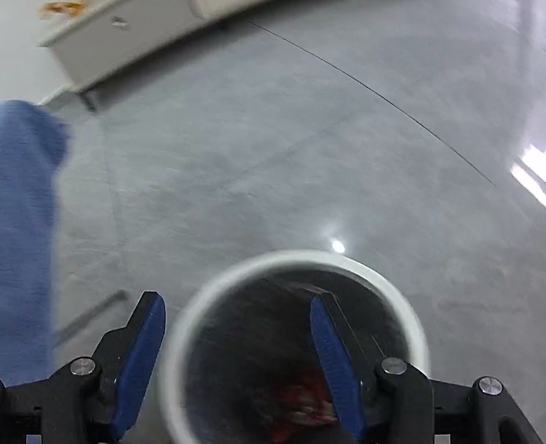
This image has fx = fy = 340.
The distance from the camera to the point at [212, 78] comes out to 119.7 centimetres.
In this image, the depth of the point at [81, 196] is roughly 97.3 centimetres.
distance from the point at [286, 161] to the point at [81, 196] is roughly 66.0 centimetres
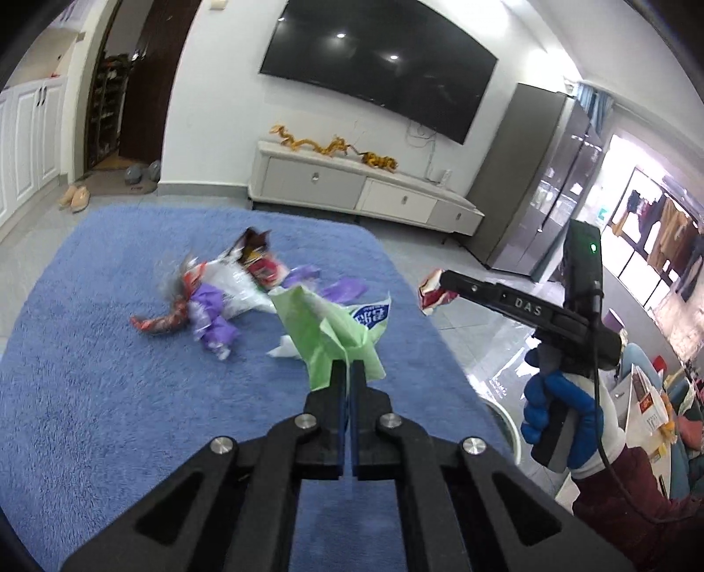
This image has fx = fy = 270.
The distance from the camera to the point at [484, 354] comes out to 117.6 centimetres.
In this image, the depth of the point at [493, 159] is roughly 191.7 centimetres.
distance from the point at [237, 390] to the point at [287, 416] is roughly 5.0 centimetres
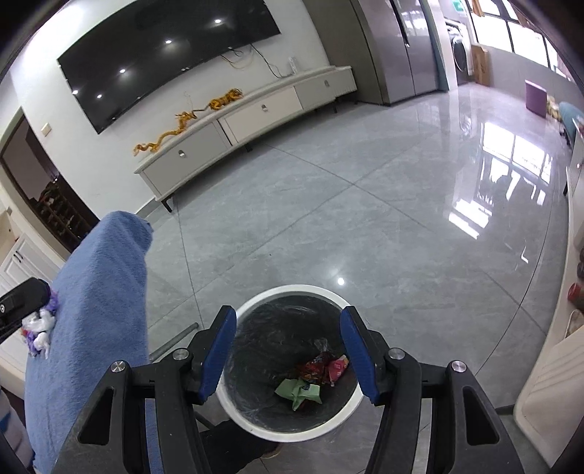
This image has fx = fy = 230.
The distance from the camera to the point at [319, 273] comes out to 69.7 centimetres.
In this image, the depth of the point at [242, 237] is roughly 94.4 centimetres.
distance from the point at [242, 237] to the point at [319, 273] is roughly 40.5 centimetres
